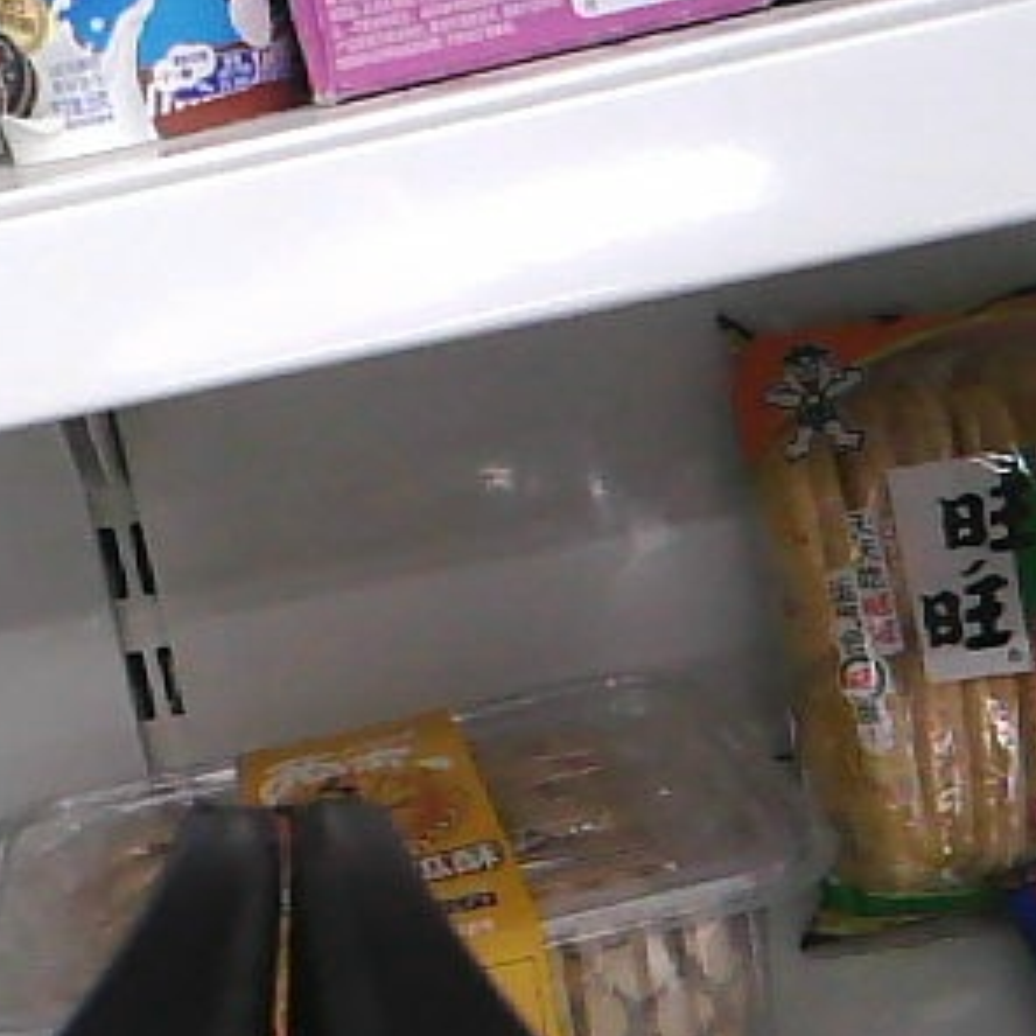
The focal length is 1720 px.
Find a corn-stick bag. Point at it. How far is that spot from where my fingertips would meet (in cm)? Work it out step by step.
Where the fingertips would meet: pixel (284, 940), depth ~ 12.0 cm
Corn-stick bag: pixel (974, 659), depth ~ 55.6 cm
Ahead = object depth - fingertip depth = 55.6 - 12.0 = 43.6 cm
Right of the fingertips ~ 22.1 cm
Down from the fingertips ~ 1.8 cm
Distance = sqrt(ahead**2 + right**2 + down**2) = sqrt(43.6**2 + 22.1**2 + 1.8**2) = 48.9 cm
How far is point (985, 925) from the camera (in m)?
0.56
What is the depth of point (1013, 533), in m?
0.55
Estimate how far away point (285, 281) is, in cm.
22.4
